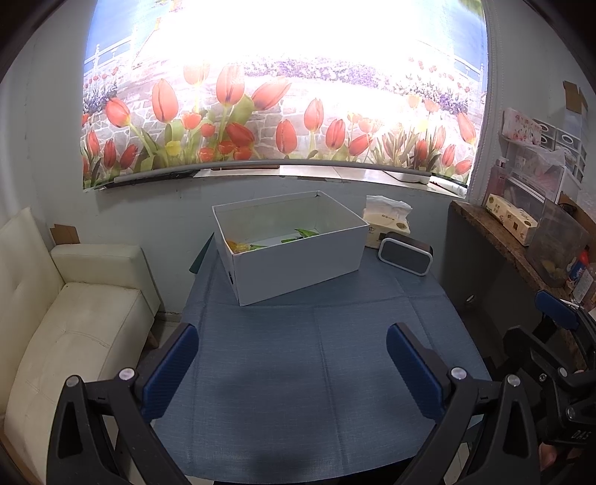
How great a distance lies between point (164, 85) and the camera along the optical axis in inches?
16.60

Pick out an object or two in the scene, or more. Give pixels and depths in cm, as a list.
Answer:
- open white cardboard box [294,257]: 40.3 cm
- cream tissue pack [386,224]: 55.7 cm
- black-and-grey speaker [405,258]: 51.5 cm
- blue cloth-covered tabletop [298,354]: 34.1 cm
- tulip-print blind [283,123]: 55.7 cm

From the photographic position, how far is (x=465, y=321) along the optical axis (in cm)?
110.8

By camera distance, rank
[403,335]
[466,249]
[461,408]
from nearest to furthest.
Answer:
[461,408], [403,335], [466,249]

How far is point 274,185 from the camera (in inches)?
26.98

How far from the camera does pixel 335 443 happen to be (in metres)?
0.224

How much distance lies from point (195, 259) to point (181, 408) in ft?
2.151

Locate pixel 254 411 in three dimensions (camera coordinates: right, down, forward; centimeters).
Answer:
(-5.4, 20.9, 25.9)

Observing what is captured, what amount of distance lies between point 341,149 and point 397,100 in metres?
0.256

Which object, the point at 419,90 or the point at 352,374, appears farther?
the point at 419,90

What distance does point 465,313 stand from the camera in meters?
1.155

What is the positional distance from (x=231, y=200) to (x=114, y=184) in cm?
43.0

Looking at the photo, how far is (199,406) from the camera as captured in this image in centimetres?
25.3

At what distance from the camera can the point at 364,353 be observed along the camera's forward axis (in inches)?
13.55

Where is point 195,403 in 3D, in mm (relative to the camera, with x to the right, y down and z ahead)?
(-140, 206, 255)

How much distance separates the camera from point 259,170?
0.700 meters

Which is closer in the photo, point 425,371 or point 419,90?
point 425,371

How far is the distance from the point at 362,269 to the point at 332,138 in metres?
0.384
